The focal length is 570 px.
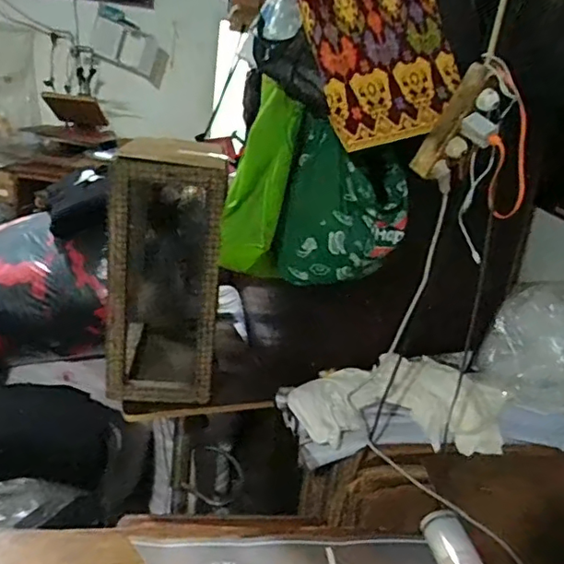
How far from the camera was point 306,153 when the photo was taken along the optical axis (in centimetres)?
115.4

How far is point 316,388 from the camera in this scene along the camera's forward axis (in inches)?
51.54

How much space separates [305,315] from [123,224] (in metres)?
0.556

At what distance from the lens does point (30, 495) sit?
1387mm

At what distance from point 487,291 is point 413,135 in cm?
54.6

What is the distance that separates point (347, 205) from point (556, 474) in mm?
751

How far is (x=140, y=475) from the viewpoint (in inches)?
83.71

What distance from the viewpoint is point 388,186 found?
1132mm

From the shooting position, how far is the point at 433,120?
39.40 inches

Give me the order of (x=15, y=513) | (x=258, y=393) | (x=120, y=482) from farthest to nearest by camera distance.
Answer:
1. (x=120, y=482)
2. (x=258, y=393)
3. (x=15, y=513)

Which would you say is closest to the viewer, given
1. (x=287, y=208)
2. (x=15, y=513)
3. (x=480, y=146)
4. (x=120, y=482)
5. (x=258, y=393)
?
(x=480, y=146)

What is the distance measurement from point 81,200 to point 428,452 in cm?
117.5

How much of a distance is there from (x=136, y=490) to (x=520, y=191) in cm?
178.3

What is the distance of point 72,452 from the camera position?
1.614m

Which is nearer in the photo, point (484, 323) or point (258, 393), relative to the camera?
point (484, 323)

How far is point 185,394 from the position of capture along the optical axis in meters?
1.348

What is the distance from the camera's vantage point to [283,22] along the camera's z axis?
106.4 centimetres

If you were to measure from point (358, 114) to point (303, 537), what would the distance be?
2.527 ft

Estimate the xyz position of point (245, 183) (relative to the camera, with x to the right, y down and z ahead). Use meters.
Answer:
(-0.073, -0.196, 1.130)

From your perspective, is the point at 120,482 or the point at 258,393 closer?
the point at 258,393

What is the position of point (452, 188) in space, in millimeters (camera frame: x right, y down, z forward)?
(306, -169, 1018)

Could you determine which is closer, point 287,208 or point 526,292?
point 287,208

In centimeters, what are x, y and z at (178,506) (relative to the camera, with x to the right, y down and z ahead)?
(-31.0, 67.0, 168.8)
